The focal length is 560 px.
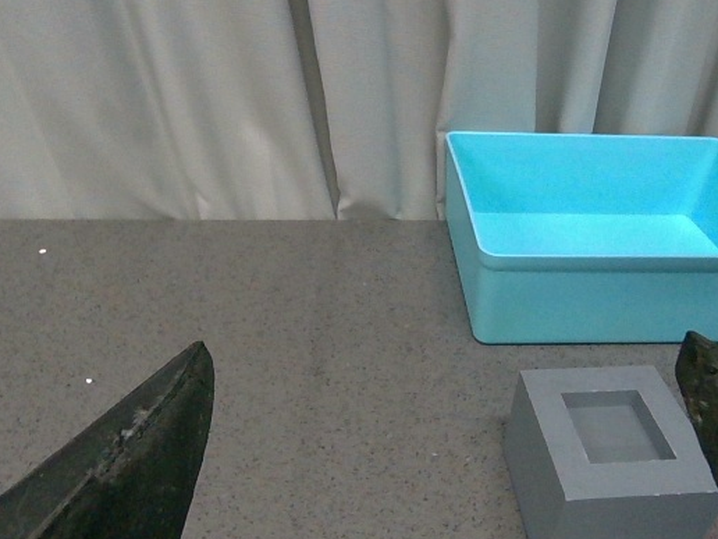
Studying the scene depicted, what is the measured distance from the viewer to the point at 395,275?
567mm

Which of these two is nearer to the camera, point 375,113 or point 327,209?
point 375,113

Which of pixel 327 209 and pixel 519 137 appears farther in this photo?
pixel 327 209

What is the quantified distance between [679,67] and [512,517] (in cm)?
49.7

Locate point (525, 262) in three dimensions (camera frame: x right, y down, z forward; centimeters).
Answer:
(12.5, -0.5, 41.2)

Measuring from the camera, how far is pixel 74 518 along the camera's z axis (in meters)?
0.064

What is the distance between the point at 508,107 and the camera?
584 mm

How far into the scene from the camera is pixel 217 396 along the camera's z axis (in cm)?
43.7

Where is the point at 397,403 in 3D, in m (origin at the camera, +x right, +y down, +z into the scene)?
(0.030, 0.102, 0.428)

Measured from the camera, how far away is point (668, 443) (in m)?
0.304

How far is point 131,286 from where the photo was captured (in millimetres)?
554

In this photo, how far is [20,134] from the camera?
0.604 m

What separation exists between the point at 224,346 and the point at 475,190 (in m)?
0.332

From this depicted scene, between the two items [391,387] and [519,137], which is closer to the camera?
[391,387]

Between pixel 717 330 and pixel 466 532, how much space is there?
29.2 cm

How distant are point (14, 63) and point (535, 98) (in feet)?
1.732

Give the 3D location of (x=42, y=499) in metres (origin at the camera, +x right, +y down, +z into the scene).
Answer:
(-0.036, 0.026, 0.066)

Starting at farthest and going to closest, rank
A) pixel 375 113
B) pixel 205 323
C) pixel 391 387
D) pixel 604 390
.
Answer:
pixel 375 113
pixel 205 323
pixel 391 387
pixel 604 390

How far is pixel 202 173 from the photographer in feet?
2.069

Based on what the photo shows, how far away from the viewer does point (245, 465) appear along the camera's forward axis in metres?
0.386

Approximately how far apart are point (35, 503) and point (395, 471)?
13.39 inches

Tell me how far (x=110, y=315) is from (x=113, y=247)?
12.0 centimetres

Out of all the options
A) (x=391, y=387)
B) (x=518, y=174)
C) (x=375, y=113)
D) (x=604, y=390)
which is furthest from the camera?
(x=518, y=174)
